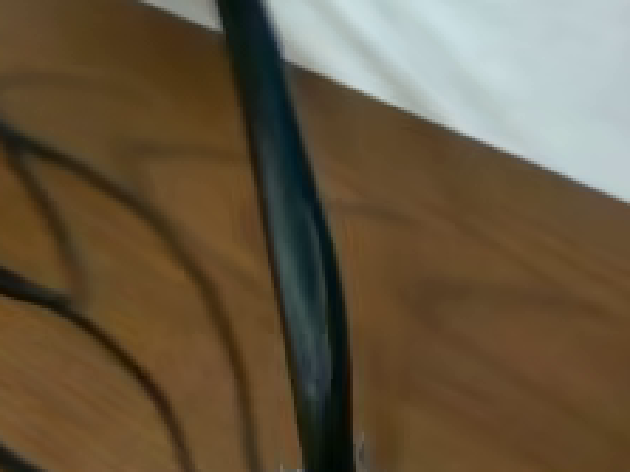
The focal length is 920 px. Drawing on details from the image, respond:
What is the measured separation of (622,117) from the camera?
18.22 inches

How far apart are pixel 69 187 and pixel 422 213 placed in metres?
0.216

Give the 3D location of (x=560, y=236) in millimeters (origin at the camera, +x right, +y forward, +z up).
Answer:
(139, 518, 0)

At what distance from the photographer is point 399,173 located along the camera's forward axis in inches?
21.48

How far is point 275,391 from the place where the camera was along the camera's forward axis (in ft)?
1.617

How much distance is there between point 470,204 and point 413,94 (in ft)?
0.244

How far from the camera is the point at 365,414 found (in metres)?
0.483

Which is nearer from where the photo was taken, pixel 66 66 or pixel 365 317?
pixel 365 317

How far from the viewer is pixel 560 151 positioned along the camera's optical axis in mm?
516

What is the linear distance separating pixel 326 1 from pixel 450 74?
0.264 ft

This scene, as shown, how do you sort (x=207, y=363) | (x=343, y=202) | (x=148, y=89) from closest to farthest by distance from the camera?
(x=207, y=363) < (x=343, y=202) < (x=148, y=89)

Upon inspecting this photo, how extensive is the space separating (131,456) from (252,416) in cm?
6.8

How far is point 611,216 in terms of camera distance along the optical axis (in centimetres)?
52.1

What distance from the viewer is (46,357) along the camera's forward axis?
20.23 inches

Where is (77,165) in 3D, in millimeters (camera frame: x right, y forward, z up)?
(-147, 570, 44)

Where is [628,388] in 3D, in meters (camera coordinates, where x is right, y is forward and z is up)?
(0.163, 0.476, -0.079)

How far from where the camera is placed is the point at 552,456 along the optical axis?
0.465m

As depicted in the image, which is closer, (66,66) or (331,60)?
(331,60)

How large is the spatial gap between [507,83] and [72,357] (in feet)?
0.926

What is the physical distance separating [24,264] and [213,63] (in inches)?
6.88

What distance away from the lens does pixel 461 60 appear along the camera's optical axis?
1.618 feet

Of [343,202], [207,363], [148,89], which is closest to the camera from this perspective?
[207,363]

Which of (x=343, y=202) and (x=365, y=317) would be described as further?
(x=343, y=202)
